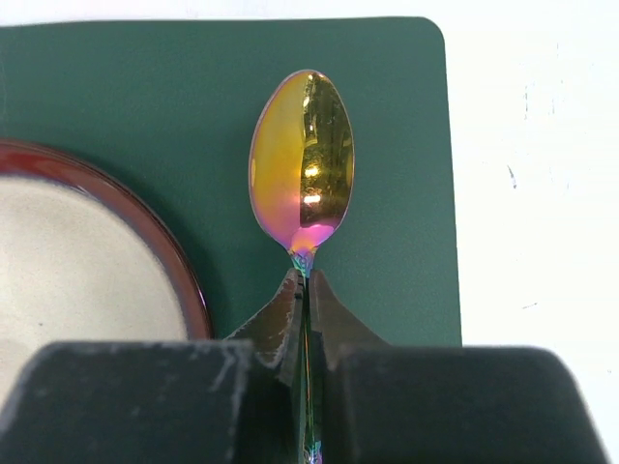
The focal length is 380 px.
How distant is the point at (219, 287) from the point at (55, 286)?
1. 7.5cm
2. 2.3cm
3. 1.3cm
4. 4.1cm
1
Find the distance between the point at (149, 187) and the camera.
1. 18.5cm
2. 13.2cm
1
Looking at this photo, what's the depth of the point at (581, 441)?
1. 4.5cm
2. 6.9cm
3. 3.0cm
3
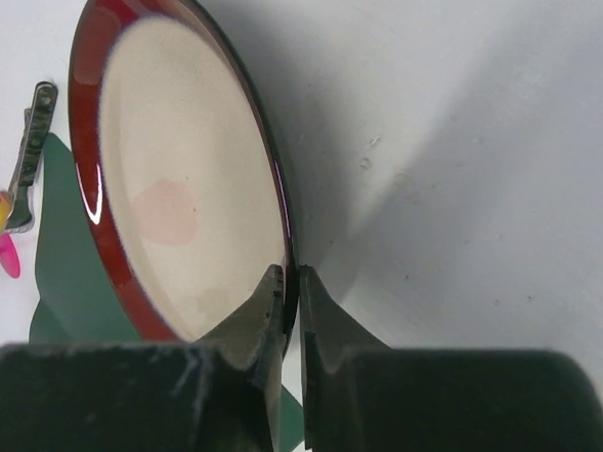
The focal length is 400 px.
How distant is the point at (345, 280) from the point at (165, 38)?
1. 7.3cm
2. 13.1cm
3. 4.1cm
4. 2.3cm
2
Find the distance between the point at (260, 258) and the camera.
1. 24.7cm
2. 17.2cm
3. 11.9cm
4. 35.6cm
2
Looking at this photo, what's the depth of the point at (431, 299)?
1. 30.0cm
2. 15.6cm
2
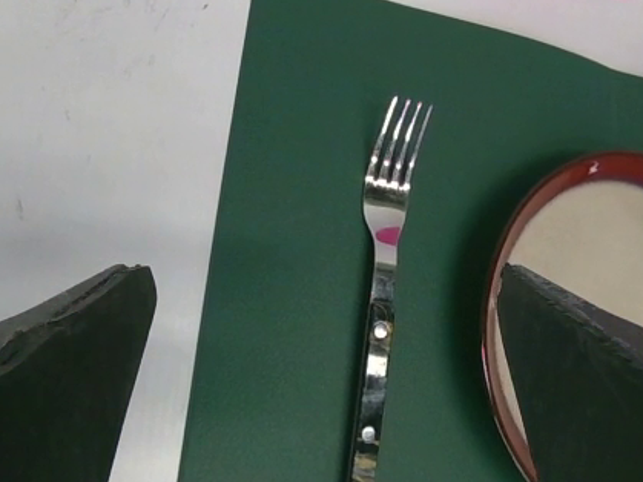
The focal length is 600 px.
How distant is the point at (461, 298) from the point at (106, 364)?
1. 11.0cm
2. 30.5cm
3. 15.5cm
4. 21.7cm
4
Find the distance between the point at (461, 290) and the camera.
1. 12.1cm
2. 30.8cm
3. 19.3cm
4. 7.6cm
2
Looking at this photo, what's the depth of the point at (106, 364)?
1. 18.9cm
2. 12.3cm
2
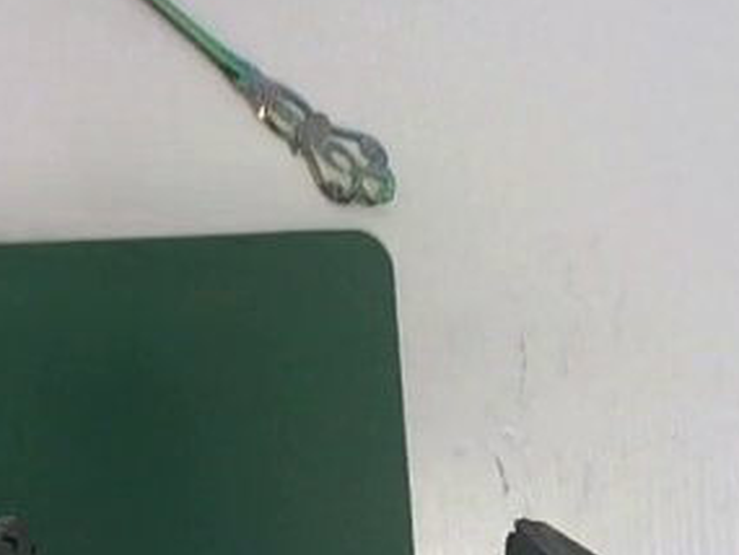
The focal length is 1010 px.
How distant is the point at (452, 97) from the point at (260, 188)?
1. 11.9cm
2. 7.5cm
2
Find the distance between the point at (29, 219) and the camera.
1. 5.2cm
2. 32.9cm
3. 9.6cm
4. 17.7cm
2
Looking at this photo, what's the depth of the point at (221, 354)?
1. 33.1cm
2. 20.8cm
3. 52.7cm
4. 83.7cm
1
